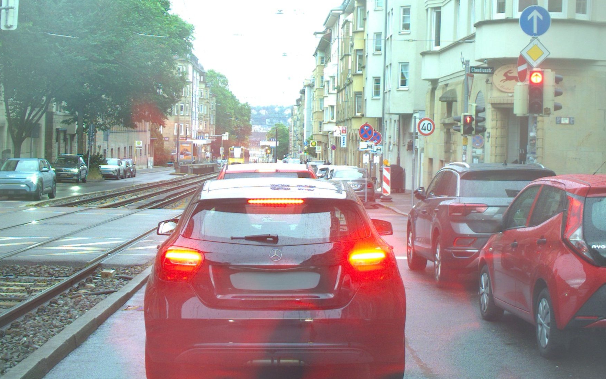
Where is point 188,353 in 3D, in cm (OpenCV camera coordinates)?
(-73, 104, 753)

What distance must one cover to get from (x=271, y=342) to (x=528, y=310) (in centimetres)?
345

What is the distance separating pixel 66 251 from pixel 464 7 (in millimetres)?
28715

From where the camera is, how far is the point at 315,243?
762 cm

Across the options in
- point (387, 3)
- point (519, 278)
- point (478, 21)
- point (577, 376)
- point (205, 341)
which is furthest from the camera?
point (387, 3)

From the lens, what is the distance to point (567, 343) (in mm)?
9106

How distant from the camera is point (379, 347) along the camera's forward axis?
7.59m

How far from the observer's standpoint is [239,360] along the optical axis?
7.51 m

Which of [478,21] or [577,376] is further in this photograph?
[478,21]

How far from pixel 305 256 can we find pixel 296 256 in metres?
0.05

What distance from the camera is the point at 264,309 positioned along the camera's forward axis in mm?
7570

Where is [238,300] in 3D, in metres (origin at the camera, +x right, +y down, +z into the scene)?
(-0.41, 0.71, 7.58)

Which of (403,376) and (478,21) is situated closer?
(403,376)

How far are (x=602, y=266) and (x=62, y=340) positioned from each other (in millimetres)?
4315

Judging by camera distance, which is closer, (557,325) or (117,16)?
(557,325)

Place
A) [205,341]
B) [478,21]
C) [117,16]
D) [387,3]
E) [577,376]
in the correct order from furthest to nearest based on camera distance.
[387,3] > [117,16] > [478,21] > [577,376] > [205,341]

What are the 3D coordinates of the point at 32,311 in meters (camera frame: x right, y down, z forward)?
(-2.77, 1.24, 12.07)

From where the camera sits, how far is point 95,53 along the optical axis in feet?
182

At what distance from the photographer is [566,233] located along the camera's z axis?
30.5 feet

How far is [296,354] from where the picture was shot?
7.53 m

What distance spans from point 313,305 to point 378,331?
0.45 m

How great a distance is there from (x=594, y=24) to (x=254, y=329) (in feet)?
92.5

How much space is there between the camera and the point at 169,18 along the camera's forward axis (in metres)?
74.6
